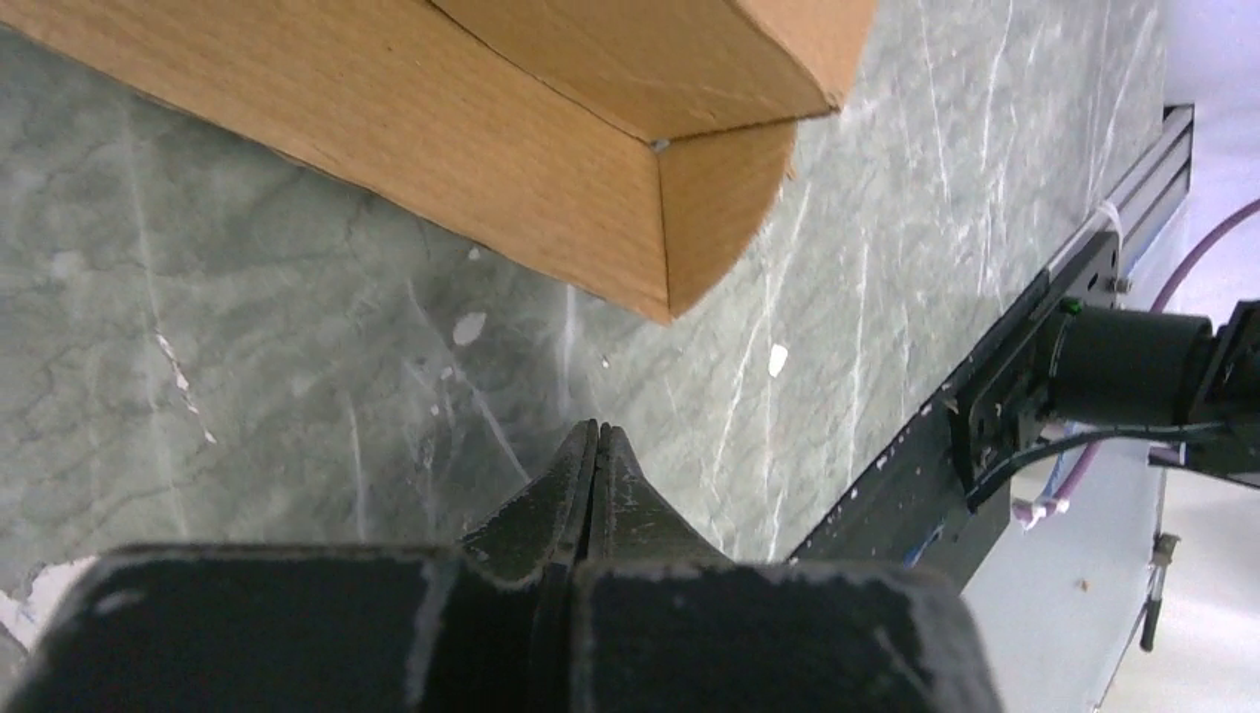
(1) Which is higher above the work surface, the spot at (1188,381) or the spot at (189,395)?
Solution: spot at (1188,381)
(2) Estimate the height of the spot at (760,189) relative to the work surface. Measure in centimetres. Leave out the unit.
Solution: 4
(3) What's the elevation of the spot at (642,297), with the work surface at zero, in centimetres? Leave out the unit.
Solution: 2
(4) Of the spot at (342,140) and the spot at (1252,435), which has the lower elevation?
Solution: spot at (342,140)
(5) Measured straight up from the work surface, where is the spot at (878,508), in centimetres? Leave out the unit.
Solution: 0
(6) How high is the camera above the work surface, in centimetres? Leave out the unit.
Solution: 12
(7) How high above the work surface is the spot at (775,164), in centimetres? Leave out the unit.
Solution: 4
